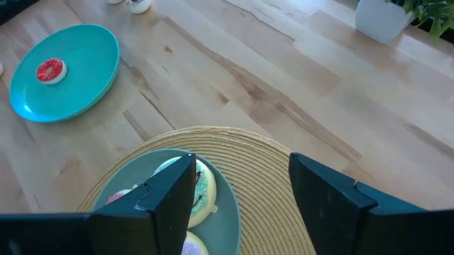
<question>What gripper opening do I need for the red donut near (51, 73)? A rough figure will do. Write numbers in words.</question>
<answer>Five centimetres</answer>
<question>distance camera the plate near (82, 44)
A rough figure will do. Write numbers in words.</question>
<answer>Forty-two centimetres</answer>
